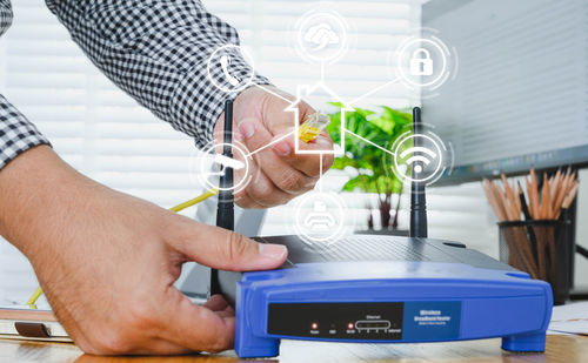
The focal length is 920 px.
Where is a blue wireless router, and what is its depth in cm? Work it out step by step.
Pixel: (385, 294)
Endpoints: (213, 291), (549, 294)
Size in the image = sqrt((549 - 213)^2 + (294 - 291)^2) = 336 px
True size ≈ 21.8 cm
Distance = focal length * true size / size in the image = 920 * 21.8 / 336 = 59.7 cm
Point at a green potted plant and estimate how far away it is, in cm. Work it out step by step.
Pixel: (372, 158)
Endpoints: (363, 109), (385, 230)
Size in the image = sqrt((385 - 363)^2 + (230 - 109)^2) = 123 px
True size ≈ 18.7 cm
Distance = focal length * true size / size in the image = 920 * 18.7 / 123 = 139.9 cm
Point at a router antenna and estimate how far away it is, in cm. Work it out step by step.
Pixel: (225, 189)
Endpoints: (218, 293), (229, 100)
Size in the image = sqrt((229 - 218)^2 + (293 - 100)^2) = 193 px
True size ≈ 14.8 cm
Distance = focal length * true size / size in the image = 920 * 14.8 / 193 = 70.5 cm
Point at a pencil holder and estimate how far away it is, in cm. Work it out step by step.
Pixel: (539, 251)
Endpoints: (500, 222), (569, 282)
Size in the image = sqrt((569 - 500)^2 + (282 - 222)^2) = 91 px
True size ≈ 10.3 cm
Distance = focal length * true size / size in the image = 920 * 10.3 / 91 = 104.1 cm
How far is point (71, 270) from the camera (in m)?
0.594
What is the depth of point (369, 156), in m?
1.376
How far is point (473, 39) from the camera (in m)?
1.195
